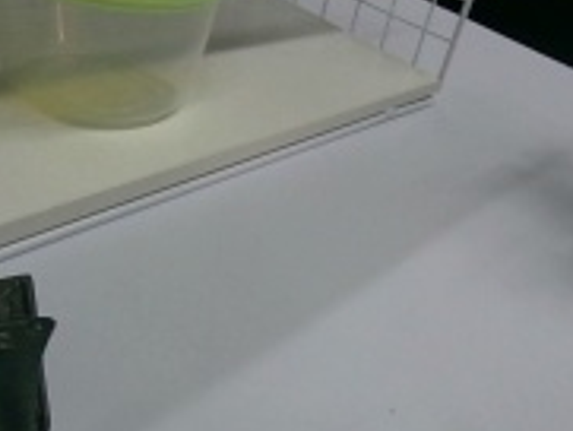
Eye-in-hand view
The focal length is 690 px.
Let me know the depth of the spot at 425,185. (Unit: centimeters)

34.5 cm

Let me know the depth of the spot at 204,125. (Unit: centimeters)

31.2 cm

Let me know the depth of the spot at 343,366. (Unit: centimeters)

22.4 cm

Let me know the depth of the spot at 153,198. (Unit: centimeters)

27.6 cm

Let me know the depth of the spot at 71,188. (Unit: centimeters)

25.0 cm

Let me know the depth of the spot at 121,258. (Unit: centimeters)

24.7 cm

